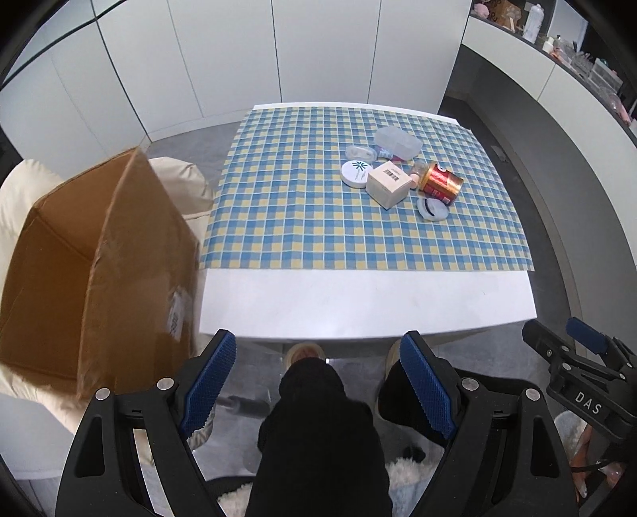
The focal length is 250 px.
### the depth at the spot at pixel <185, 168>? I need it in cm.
approximately 35.0 centimetres

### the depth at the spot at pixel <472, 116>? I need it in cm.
approximately 129.9 centimetres

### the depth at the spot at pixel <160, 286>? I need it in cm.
approximately 24.8 centimetres

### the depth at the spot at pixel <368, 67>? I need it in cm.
approximately 87.7 centimetres

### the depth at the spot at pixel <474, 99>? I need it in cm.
approximately 129.3 centimetres

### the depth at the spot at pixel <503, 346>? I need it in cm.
approximately 69.5 centimetres

